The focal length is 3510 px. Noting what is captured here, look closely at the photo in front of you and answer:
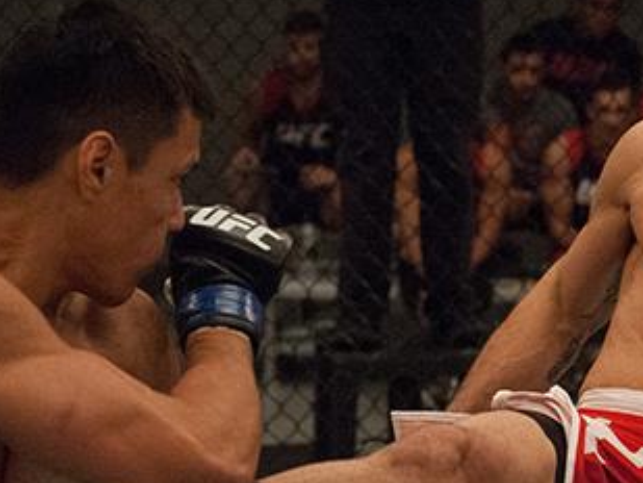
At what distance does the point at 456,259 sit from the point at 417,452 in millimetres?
3686

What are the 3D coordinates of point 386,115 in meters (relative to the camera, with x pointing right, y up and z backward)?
(0.14, 0.27, -7.59)

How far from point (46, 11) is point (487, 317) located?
2752 millimetres

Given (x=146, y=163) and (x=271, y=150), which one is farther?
(x=271, y=150)

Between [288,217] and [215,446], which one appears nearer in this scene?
[215,446]

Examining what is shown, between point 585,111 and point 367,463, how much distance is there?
584cm

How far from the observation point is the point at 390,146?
765 cm

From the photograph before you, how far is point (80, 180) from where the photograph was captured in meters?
3.29

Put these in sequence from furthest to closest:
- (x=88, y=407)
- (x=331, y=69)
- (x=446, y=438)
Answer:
(x=331, y=69) > (x=446, y=438) > (x=88, y=407)

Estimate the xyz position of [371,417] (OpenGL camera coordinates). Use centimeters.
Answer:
(13, -45, -894)

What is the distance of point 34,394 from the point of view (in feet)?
10.4

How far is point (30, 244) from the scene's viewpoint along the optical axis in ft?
10.9

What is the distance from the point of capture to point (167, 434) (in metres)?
3.21

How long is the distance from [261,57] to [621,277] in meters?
7.19

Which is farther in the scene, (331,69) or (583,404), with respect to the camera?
(331,69)

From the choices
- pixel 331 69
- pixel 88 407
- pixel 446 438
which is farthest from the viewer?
pixel 331 69

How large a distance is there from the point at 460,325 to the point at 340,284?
11.2 inches

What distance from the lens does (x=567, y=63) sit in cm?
1011

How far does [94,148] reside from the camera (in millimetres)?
3264

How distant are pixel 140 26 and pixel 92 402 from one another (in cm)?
38

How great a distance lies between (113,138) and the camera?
3276mm

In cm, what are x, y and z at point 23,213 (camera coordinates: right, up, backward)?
(-28, 3, -332)

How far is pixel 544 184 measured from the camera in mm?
9741
